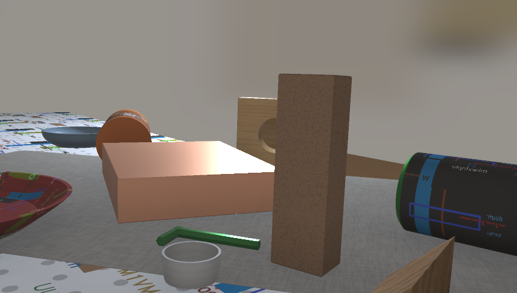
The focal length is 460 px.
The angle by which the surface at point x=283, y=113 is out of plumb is 0 degrees.
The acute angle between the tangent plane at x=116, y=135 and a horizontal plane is 90 degrees.
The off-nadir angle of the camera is 82 degrees.
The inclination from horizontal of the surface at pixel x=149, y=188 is 90 degrees.
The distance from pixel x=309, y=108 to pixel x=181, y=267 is 5 inches.
